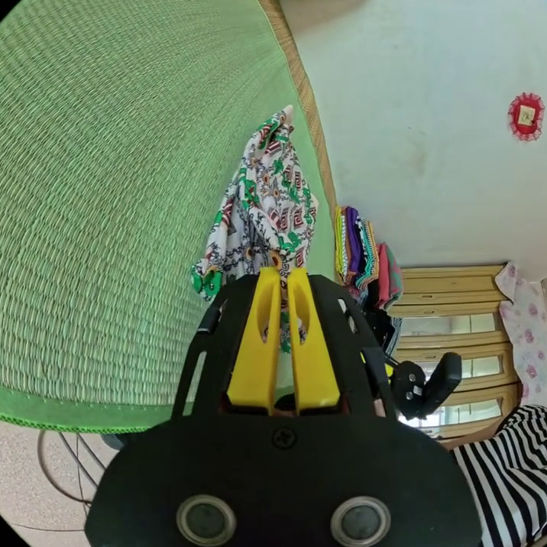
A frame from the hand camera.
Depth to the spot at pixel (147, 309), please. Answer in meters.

0.136 m

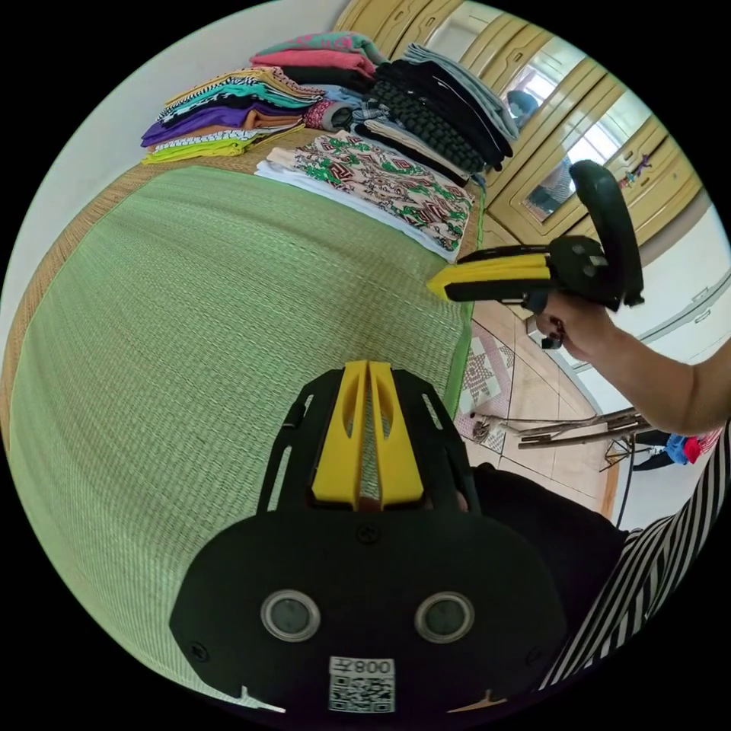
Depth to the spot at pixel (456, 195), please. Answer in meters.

0.327 m

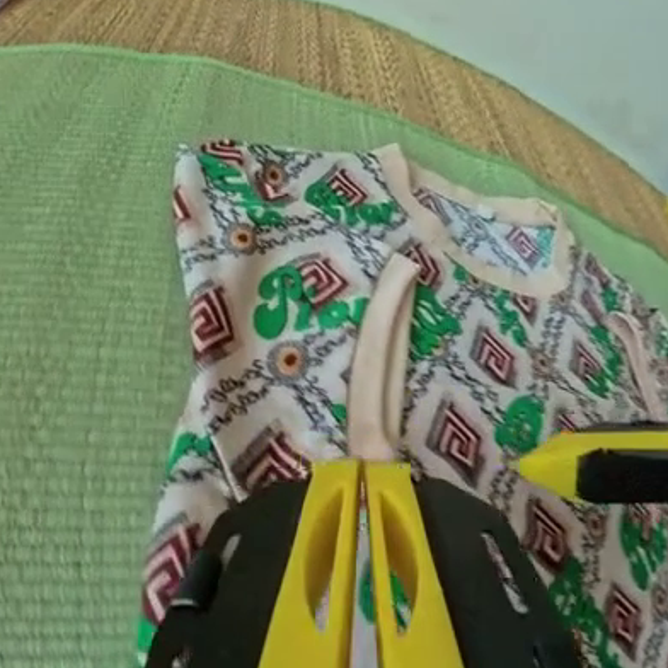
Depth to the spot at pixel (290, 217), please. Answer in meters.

0.331 m

